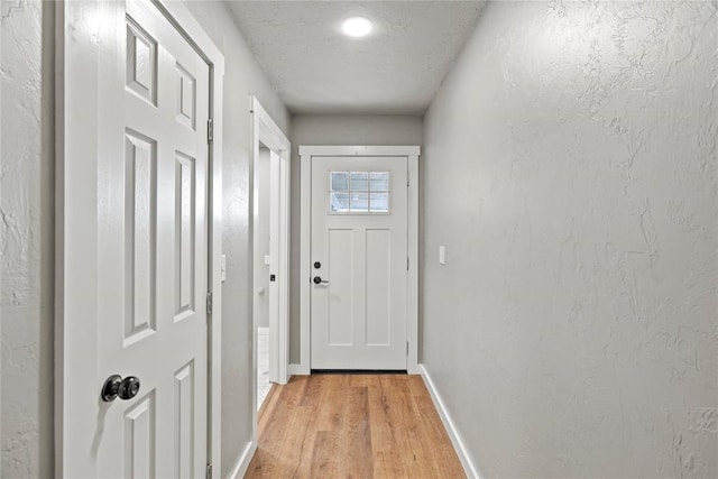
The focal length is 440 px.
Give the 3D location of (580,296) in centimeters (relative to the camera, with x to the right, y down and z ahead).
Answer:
(58, 15, 116)

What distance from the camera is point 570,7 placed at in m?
1.21

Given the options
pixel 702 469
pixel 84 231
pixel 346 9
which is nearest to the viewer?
pixel 702 469

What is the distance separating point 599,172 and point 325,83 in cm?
237

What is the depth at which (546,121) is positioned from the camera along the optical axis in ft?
4.51

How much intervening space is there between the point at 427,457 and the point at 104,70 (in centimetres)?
237

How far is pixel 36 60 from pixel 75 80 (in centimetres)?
9

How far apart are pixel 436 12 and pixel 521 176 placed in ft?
3.32

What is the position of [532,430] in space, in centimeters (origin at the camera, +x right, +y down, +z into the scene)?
(58, 64, 148)

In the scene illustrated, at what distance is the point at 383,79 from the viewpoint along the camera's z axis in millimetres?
2994

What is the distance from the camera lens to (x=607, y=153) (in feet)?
3.38

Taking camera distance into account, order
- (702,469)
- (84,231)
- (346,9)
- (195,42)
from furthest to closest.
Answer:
(346,9) > (195,42) > (84,231) > (702,469)

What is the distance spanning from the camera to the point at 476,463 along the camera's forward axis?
216 cm

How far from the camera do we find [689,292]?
0.78 meters

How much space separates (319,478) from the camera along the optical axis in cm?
224

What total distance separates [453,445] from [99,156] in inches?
93.7

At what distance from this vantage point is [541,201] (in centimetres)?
142

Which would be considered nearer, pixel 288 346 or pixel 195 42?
pixel 195 42

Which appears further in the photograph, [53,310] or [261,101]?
[261,101]

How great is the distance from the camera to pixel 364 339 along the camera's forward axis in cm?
393

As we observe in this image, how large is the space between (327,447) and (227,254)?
1.33 meters

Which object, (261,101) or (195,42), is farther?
(261,101)

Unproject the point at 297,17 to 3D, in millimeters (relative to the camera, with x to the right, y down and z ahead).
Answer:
(-299, -1086, 2154)
